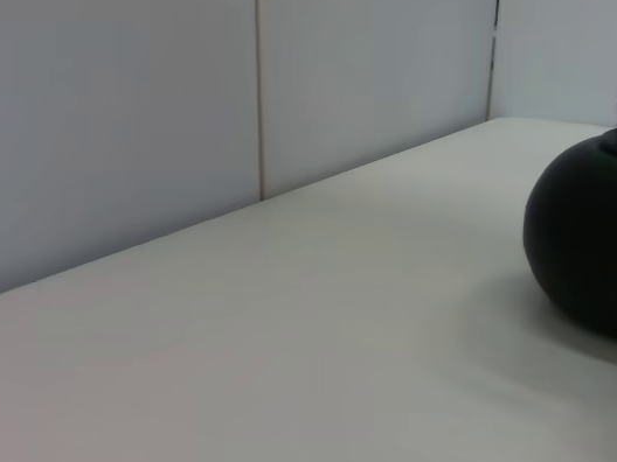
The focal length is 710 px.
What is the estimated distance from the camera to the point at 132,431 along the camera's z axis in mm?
282

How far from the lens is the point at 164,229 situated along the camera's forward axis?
0.494 meters

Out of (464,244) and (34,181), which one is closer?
(34,181)

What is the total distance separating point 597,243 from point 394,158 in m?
0.377

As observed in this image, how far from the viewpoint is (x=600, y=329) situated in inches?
13.51

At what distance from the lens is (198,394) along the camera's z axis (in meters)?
0.305

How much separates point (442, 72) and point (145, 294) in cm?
46.2

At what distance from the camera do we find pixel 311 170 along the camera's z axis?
0.609 meters

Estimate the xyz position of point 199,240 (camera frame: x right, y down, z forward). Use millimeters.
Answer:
(-74, 7, 481)

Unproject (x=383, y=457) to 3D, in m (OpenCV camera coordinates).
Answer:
(0.028, 0.084, 0.265)

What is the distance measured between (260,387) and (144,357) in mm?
63

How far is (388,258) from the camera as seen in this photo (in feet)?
1.468

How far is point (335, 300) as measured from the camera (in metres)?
0.390

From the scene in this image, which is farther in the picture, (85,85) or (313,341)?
(85,85)

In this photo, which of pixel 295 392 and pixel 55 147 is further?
pixel 55 147

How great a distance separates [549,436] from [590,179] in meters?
0.120

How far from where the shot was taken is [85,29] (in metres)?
0.410

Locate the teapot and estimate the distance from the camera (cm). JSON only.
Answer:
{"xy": [610, 238], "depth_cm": 31.4}
